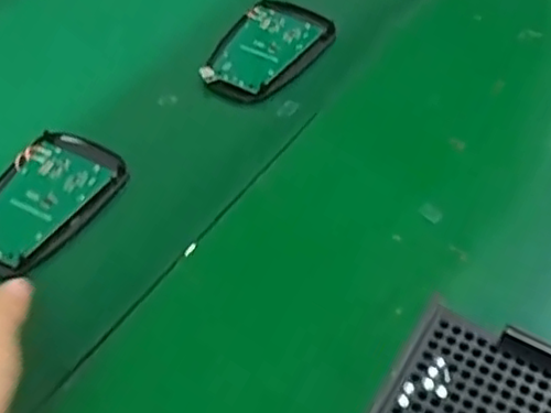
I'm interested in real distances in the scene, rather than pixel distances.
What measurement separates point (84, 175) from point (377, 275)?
17.6 cm

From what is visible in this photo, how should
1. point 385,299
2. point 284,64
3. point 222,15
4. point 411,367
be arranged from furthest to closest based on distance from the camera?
point 222,15 > point 284,64 > point 385,299 > point 411,367

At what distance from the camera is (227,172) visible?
103.7 cm

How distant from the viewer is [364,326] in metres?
0.361

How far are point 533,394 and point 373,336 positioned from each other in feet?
0.292

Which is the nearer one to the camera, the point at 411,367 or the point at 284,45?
the point at 411,367

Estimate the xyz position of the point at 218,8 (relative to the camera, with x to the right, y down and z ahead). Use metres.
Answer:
(-0.079, -0.278, 0.977)

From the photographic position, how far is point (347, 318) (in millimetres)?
364

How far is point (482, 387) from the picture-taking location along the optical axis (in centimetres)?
29.7

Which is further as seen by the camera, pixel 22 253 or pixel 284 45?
pixel 284 45

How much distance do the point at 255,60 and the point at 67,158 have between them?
13.8 centimetres

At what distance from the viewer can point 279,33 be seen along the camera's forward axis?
478 millimetres

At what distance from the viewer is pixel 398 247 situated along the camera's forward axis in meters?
0.368

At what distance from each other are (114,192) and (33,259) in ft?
0.196

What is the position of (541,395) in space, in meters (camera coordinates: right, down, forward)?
(0.112, 0.080, 0.293)

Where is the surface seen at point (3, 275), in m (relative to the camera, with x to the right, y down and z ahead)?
(-0.143, 0.036, 0.368)

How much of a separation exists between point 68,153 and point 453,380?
0.252 m

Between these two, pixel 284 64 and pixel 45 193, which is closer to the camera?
pixel 45 193

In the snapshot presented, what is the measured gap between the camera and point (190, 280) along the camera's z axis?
0.370 meters

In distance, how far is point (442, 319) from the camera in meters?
0.317

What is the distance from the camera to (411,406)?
295 millimetres

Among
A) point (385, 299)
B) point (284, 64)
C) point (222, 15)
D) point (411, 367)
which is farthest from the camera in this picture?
point (222, 15)

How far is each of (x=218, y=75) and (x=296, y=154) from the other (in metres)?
0.078
